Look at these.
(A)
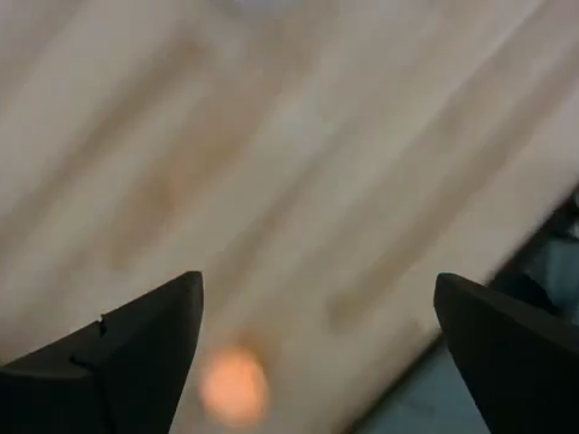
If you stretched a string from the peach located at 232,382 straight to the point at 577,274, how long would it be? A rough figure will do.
34 cm.
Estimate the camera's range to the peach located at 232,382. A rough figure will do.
29 cm.
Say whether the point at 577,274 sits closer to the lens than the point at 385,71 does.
No.
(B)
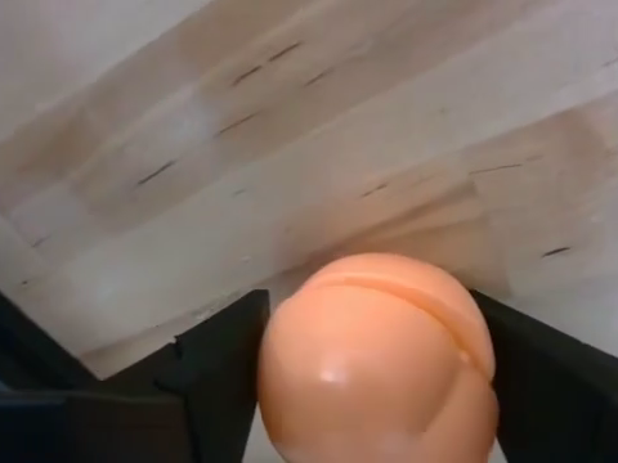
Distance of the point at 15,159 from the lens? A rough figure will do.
12 cm.
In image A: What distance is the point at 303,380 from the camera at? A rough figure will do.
35 cm.
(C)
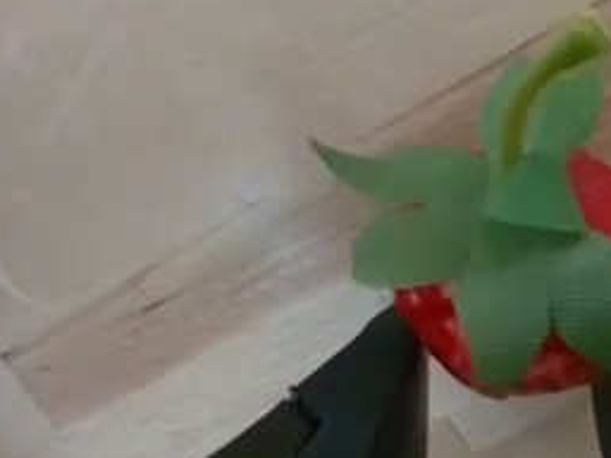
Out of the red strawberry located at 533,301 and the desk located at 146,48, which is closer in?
The red strawberry.
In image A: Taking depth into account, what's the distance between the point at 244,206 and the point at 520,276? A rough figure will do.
27 cm.
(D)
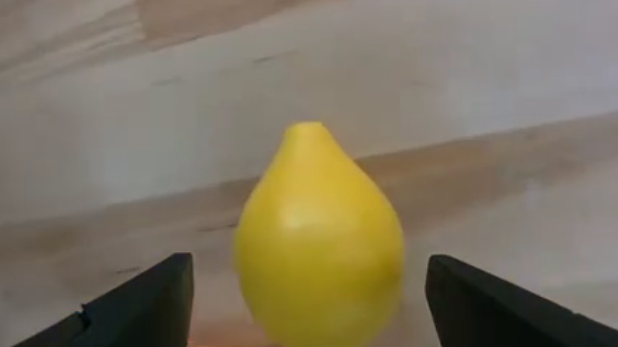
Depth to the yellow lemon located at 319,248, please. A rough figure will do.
11 cm.
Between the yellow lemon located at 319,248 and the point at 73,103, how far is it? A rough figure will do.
10 cm.
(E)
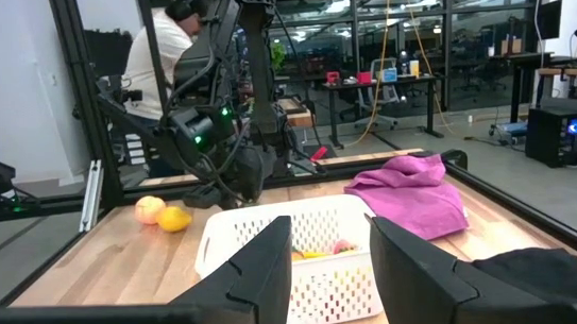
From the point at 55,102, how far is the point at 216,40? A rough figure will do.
382 cm.
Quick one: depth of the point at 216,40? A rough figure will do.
53 cm.
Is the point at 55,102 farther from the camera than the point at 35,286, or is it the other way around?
The point at 55,102.
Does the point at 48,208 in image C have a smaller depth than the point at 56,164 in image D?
Yes.
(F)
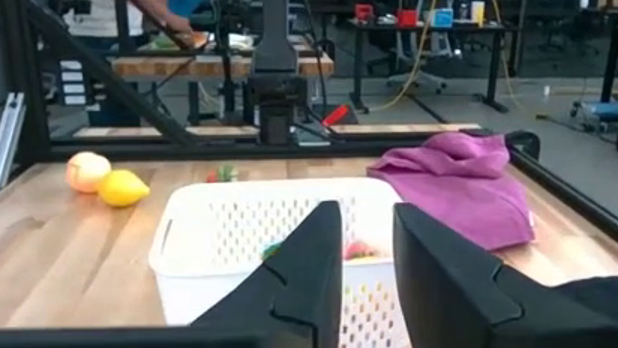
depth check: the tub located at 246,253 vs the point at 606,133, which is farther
The point at 606,133.
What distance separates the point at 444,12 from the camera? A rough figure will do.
363 cm.
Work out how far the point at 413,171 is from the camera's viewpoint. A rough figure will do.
71 cm.
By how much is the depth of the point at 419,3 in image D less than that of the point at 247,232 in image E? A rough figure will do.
32 cm.
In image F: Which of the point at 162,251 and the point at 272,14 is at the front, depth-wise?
The point at 162,251.
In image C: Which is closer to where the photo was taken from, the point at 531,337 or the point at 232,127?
The point at 531,337.
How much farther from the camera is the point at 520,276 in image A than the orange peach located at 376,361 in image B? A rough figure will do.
29 cm.
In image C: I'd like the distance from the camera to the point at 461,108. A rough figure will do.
10 cm.
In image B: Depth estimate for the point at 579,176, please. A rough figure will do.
9 cm.
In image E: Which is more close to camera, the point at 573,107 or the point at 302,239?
The point at 302,239.
